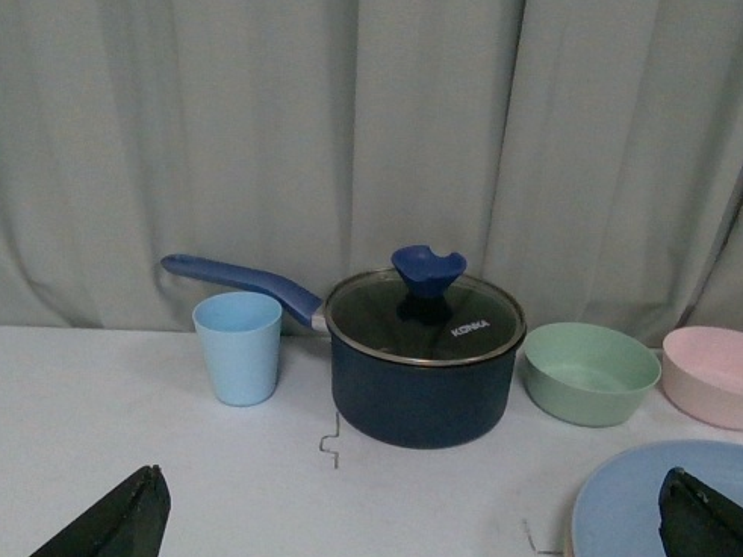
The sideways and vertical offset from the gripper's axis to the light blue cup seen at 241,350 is 9.6 cm left and 18.9 cm down.
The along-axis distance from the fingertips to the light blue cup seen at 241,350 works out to 36.1 cm.
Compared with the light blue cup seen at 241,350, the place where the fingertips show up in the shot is lower.
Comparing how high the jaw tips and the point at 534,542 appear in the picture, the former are higher.
